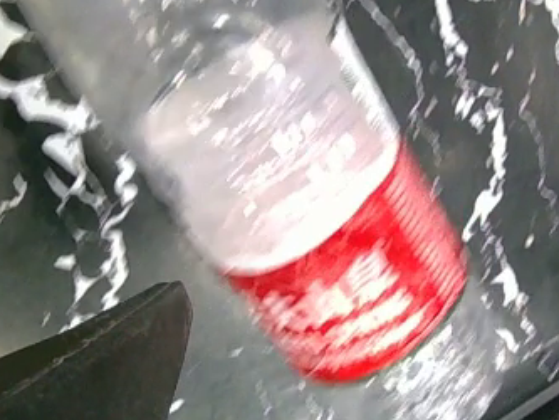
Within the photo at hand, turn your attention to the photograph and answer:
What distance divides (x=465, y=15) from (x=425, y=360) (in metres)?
0.121

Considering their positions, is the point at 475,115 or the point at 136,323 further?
the point at 475,115

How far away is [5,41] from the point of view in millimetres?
185

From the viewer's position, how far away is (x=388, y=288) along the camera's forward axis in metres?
0.171

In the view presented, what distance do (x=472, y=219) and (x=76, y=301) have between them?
0.143 metres

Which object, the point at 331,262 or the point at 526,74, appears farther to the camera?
the point at 526,74

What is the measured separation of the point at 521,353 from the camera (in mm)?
275

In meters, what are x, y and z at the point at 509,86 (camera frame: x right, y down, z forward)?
(0.087, -0.047, 0.238)

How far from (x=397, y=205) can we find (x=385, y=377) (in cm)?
5.1

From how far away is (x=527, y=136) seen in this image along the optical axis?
0.246 metres

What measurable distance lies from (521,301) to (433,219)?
11.0 cm

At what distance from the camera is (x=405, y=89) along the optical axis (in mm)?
225

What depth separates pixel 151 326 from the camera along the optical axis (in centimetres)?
13.2

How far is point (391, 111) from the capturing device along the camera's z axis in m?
0.225

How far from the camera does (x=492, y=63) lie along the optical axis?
9.17 inches

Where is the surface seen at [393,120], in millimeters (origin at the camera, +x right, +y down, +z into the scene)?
(40, -31, 227)

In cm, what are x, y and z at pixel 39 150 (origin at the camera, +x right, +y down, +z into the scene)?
(-6.6, -1.7, 19.4)

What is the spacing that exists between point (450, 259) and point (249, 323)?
0.079 m

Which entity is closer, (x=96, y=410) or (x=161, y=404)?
(x=96, y=410)

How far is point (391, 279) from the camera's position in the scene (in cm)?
17.1

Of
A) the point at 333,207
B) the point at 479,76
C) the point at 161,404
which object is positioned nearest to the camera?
the point at 161,404

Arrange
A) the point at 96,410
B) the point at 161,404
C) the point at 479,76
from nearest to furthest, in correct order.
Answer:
1. the point at 96,410
2. the point at 161,404
3. the point at 479,76

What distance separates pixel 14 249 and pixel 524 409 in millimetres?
232
